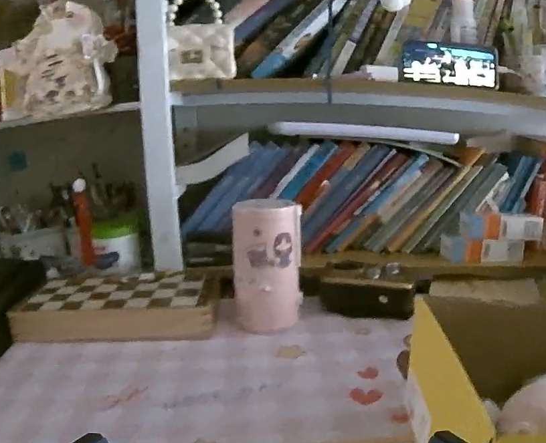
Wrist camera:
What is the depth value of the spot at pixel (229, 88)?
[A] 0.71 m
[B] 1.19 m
[A]
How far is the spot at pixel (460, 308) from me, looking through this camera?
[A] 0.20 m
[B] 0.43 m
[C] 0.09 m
[B]
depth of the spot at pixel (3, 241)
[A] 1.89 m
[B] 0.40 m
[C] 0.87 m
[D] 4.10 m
[C]
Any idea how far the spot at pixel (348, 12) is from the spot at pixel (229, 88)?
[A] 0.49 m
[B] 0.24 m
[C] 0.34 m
[B]
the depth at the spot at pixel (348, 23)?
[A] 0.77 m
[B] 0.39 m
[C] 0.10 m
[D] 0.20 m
[A]
